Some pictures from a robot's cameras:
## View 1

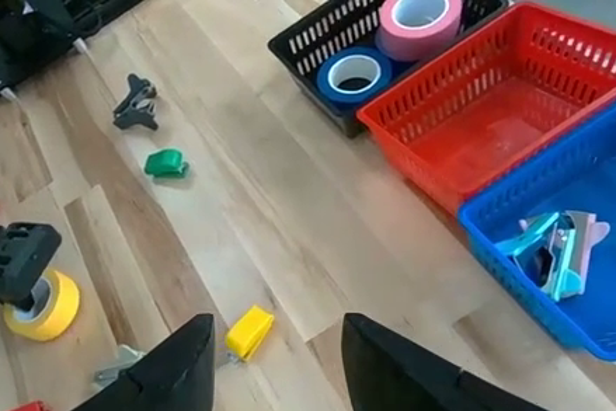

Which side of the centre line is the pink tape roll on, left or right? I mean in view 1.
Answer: Right.
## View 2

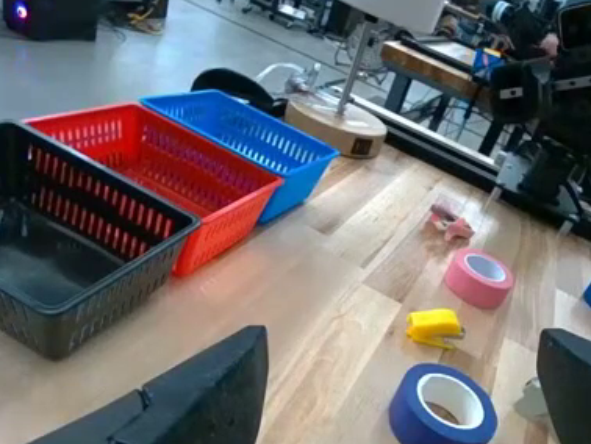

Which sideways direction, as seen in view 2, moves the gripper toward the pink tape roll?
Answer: Right.
